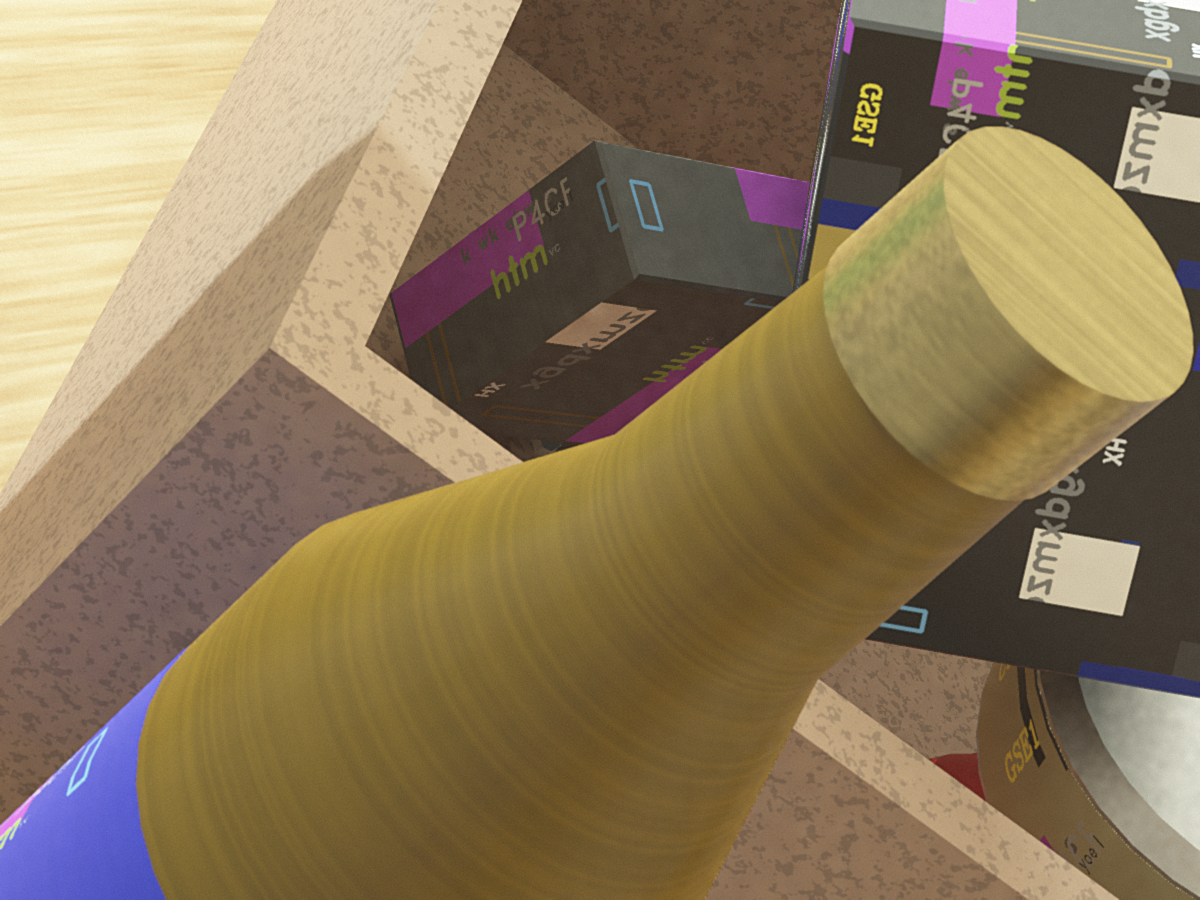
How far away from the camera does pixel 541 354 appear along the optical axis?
0.557 meters

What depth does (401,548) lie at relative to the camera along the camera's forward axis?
34.1 centimetres

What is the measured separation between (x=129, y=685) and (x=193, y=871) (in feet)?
0.323

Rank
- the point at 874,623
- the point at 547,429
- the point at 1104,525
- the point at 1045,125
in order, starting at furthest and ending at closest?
the point at 547,429
the point at 1104,525
the point at 1045,125
the point at 874,623

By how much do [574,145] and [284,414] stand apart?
26.7 cm

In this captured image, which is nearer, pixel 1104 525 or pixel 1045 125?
pixel 1045 125

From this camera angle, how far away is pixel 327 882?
1.104ft

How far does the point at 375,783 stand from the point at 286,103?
21.7 centimetres

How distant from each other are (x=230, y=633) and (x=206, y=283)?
135 millimetres

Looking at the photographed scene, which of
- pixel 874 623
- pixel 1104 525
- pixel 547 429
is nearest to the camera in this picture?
pixel 874 623

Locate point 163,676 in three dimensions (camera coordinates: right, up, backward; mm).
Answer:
(-48, -25, -368)

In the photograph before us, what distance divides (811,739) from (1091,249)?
5.12 inches

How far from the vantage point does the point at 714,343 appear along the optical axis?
572 mm

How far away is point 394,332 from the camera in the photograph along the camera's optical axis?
601 mm

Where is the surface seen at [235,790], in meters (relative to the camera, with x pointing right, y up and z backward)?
(-0.037, -0.035, -0.342)

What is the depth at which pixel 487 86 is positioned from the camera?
2.162ft

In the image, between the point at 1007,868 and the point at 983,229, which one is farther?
the point at 1007,868

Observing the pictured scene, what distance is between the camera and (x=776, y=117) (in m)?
0.666

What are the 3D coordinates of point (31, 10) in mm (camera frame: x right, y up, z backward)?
(-101, 78, -594)

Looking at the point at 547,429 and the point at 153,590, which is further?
the point at 547,429

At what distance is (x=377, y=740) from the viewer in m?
0.333

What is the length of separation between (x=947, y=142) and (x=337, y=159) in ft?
0.270

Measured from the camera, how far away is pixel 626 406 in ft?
1.930
